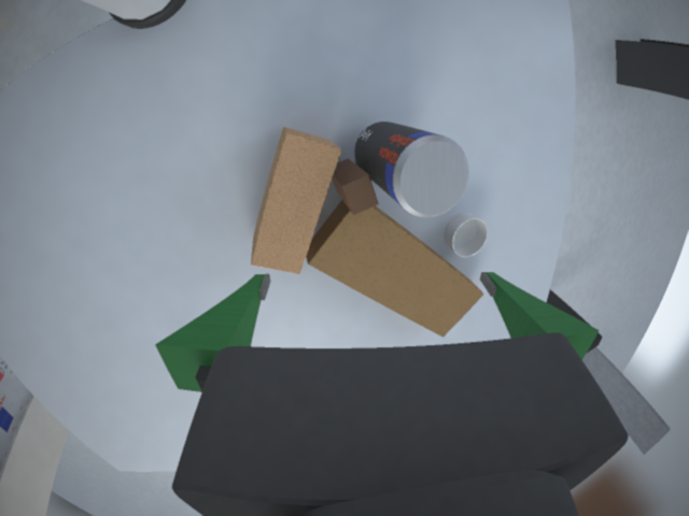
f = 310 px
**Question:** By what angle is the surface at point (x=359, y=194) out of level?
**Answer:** about 0°

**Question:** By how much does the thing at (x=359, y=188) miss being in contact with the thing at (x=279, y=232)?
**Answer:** about 0.007 m

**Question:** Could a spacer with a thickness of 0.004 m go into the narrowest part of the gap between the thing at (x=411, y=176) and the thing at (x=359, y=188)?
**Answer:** yes

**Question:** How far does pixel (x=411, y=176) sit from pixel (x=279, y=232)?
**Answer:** about 0.129 m

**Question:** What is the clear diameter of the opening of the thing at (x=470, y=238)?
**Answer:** about 0.053 m

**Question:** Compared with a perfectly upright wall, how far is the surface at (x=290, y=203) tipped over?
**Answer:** about 90°

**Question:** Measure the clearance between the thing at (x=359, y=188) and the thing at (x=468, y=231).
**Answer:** about 0.135 m

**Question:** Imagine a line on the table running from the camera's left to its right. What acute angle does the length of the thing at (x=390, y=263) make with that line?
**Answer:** about 38°

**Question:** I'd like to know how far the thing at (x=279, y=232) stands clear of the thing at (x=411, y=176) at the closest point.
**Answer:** about 0.027 m

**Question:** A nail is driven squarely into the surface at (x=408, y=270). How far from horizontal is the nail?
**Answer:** about 90°

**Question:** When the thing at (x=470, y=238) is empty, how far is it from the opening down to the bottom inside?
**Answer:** about 0.022 m

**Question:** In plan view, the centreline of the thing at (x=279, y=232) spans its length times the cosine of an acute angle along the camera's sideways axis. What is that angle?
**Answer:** about 70°

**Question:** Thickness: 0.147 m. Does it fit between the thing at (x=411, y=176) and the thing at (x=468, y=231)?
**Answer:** no

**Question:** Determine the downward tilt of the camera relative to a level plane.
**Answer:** about 58°

